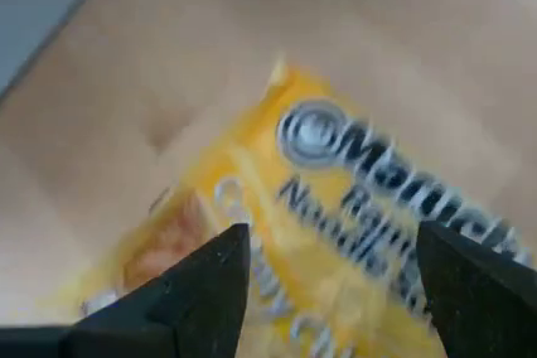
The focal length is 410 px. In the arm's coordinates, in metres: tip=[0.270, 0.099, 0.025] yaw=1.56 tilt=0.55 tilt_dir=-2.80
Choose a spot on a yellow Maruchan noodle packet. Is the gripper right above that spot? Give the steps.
Yellow Maruchan noodle packet: pixel (306, 175)
Where the gripper would land: (349, 239)
Gap right in the picture ≈ -0.014 m
Gap up in the picture ≈ 0.023 m
Picture right, in the arm's axes = (cos(yaw), sin(yaw)) = (cos(1.56), sin(1.56)) = (0.011, 1.000)
Picture up, in the arm's axes = (-sin(yaw), cos(yaw)) = (-1.000, 0.011)
Move = gap right × picture right + gap up × picture up = -0.014 × (0.011, 1.000) + 0.023 × (-1.000, 0.011) = (-0.023, -0.014) m
Goal = tip + move = (0.270, 0.099) + (-0.023, -0.014) = (0.247, 0.085) m
Length of the move = √((-0.023)² + (-0.014)²) = 0.027 m
Lined up (within 0.02 m)? 0.027 ≥ 0.02, so no
